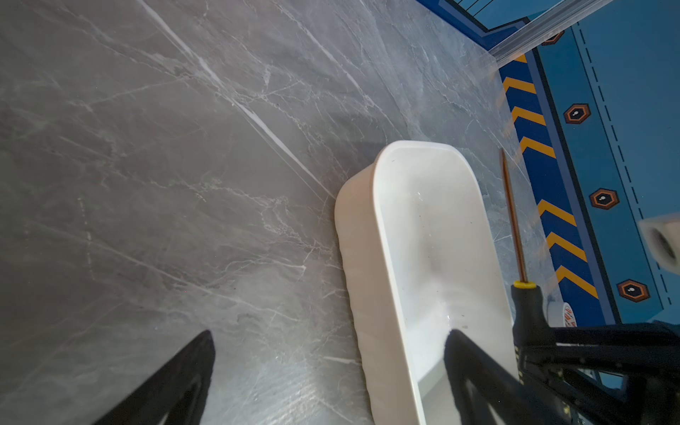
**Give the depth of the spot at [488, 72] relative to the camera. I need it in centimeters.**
57.1

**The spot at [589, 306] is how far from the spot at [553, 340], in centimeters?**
66.9

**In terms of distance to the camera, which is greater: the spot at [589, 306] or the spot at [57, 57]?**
spot at [589, 306]

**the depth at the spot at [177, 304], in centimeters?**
13.9

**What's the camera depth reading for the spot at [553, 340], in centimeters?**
17.0

